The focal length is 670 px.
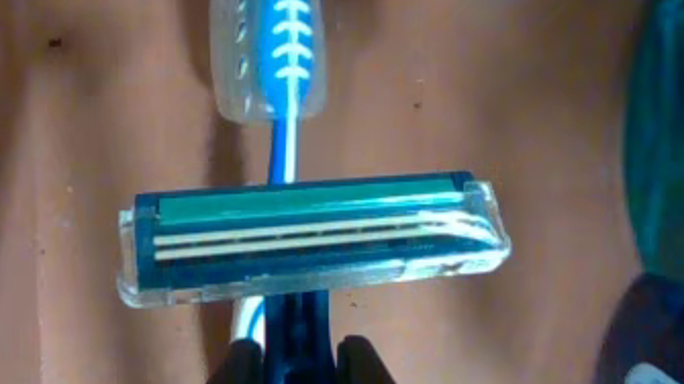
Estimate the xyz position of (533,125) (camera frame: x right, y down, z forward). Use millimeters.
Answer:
(50, -18, 177)

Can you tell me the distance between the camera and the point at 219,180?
0.533 feet

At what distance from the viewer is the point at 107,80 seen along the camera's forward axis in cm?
15.5

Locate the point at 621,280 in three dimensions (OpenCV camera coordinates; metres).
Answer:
(0.076, 0.024, 0.186)

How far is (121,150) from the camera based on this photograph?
157 millimetres

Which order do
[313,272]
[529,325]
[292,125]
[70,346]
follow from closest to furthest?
1. [313,272]
2. [292,125]
3. [70,346]
4. [529,325]

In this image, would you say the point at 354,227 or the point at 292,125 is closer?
the point at 354,227

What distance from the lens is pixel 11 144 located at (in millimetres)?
142

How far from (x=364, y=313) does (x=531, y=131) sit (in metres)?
0.065

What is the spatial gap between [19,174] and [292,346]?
0.090 meters

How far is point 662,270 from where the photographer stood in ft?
0.571

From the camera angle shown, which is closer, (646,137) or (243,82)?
(243,82)

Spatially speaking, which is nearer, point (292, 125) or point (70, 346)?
point (292, 125)

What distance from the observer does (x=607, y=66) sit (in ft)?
0.587

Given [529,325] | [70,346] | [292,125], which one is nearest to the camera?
[292,125]

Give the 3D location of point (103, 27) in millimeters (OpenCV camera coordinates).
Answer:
(-57, -39, 153)

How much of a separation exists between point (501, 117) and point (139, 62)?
0.093 m

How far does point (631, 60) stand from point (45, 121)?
0.152 m

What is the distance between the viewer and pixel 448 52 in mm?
170

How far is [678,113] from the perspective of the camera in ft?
0.522

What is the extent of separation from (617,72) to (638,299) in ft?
0.198

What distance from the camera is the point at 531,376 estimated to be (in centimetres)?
18.4

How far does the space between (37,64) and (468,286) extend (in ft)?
0.397
